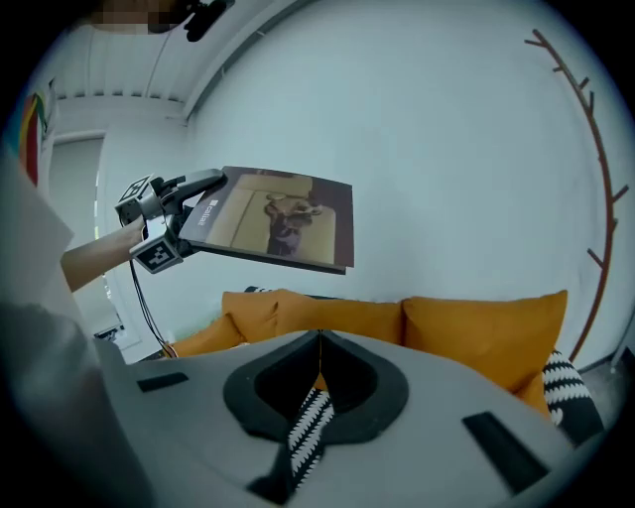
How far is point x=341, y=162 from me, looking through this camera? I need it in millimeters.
515 millimeters

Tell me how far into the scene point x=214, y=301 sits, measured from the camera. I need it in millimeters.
1273 millimeters

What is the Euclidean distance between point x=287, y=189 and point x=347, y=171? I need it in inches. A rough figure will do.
15 inches

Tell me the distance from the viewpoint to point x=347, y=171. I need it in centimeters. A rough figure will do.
51 centimeters

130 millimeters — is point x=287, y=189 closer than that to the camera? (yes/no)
No

